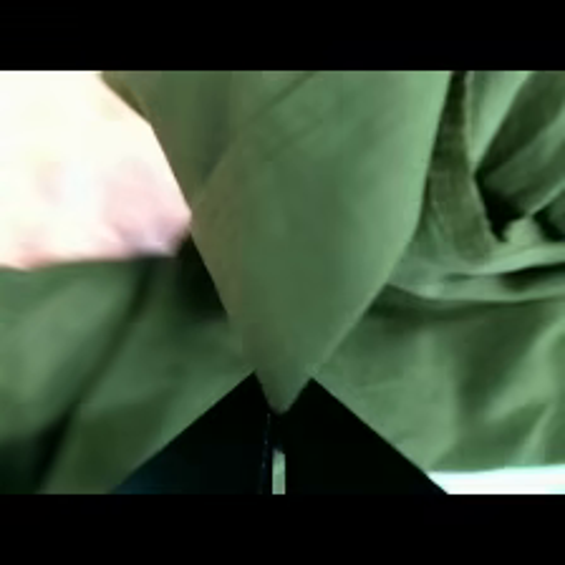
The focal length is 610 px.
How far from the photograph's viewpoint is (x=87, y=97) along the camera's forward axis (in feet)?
0.492

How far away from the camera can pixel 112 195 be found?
0.162 m

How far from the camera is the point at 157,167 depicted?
16.5 centimetres

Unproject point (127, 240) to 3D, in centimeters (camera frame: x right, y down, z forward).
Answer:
(-3.8, -1.4, 16.9)

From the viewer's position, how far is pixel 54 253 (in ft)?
0.528

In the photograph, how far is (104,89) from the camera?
151 millimetres

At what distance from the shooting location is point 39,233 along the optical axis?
6.19 inches

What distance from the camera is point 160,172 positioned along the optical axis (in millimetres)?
165

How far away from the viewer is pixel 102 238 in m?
0.165

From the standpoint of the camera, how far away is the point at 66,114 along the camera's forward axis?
0.491 feet

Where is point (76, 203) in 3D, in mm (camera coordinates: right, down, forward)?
(-49, -23, 159)

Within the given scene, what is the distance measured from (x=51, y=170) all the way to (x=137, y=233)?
28 mm

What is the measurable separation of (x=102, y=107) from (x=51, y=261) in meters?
0.042

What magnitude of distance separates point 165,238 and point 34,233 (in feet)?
0.116

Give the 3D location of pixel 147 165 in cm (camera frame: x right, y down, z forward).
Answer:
(-3.1, -3.4, 16.3)
